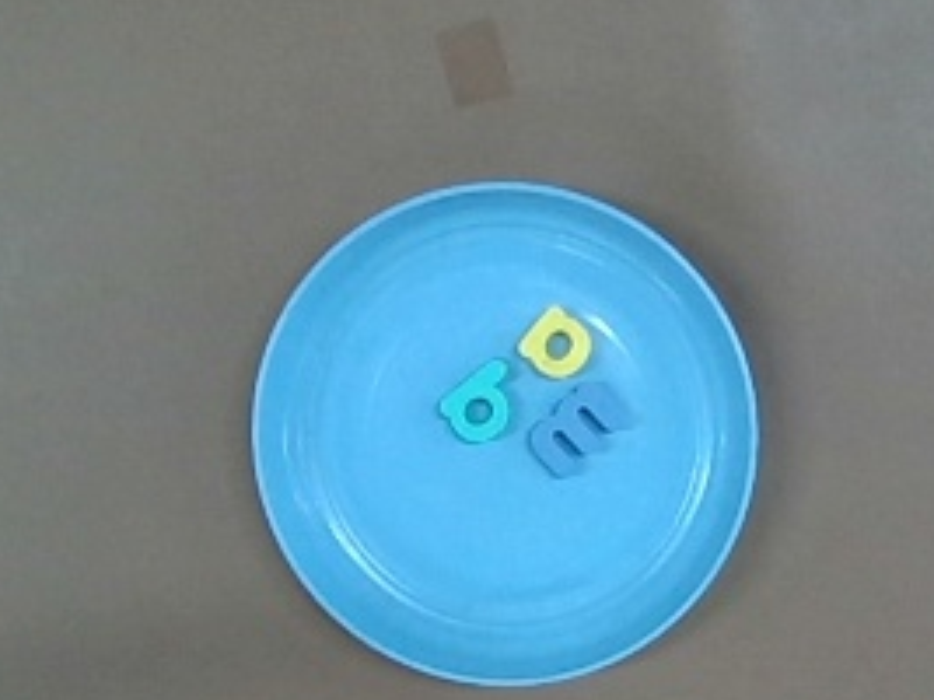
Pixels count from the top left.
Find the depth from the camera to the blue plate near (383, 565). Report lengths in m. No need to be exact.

0.56 meters

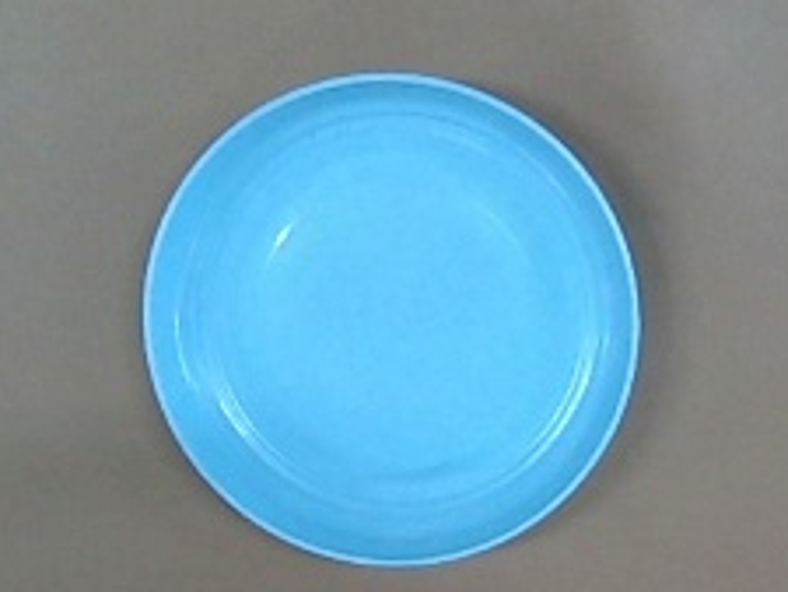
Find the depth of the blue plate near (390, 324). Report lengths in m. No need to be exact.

0.56 meters

